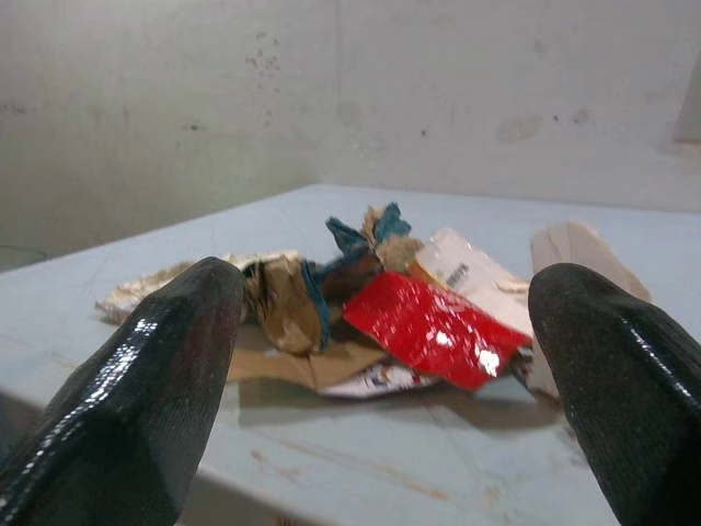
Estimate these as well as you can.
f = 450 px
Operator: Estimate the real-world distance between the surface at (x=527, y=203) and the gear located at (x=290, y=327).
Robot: Not in frame.
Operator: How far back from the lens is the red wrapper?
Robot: 28cm.
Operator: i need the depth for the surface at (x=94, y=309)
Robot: 36cm.
